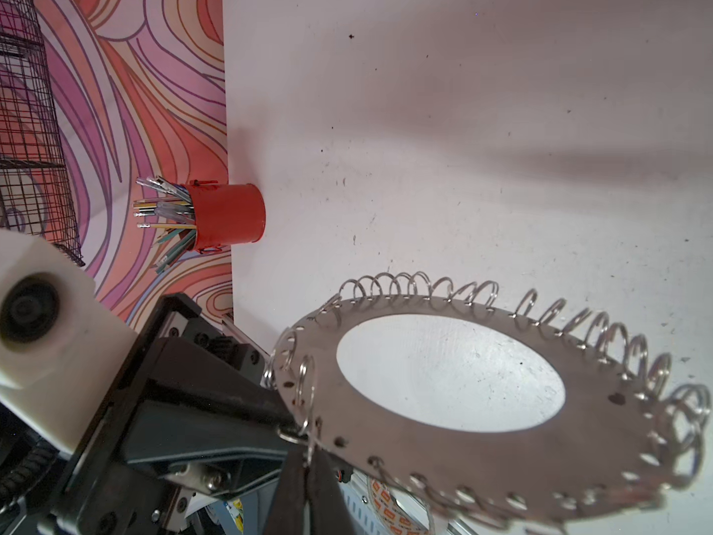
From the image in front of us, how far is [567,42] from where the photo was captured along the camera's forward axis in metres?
0.250

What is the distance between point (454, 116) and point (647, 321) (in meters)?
0.192

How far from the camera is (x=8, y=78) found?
0.388 m

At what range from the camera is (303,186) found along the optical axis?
45.3cm

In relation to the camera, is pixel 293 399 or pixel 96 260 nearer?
pixel 293 399

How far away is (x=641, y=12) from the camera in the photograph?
22.6 centimetres

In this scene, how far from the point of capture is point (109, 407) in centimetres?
12.1

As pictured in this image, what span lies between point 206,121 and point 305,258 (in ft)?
1.117

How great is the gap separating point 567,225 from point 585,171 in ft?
0.110

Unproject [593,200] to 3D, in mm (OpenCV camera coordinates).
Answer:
(153, -40, 252)

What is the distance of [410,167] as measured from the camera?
340 millimetres

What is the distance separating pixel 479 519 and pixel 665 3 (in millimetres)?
270

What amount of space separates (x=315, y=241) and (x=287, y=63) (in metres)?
0.223

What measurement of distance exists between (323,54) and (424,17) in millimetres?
133

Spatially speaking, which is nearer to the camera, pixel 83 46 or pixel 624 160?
pixel 624 160

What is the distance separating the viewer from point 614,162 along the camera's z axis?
242mm

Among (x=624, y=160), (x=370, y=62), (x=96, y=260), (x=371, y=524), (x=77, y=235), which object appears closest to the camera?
(x=624, y=160)

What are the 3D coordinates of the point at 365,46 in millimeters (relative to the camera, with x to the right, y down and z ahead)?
(5, -211, 357)

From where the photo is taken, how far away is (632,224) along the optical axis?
0.788ft

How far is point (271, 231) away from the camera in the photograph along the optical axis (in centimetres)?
52.4

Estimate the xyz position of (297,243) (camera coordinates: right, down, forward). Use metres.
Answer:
(-0.090, -0.032, 0.482)

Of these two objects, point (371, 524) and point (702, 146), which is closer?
point (702, 146)

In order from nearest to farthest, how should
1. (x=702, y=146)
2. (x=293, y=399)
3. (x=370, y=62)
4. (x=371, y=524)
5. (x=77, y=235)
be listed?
(x=293, y=399) → (x=702, y=146) → (x=370, y=62) → (x=371, y=524) → (x=77, y=235)
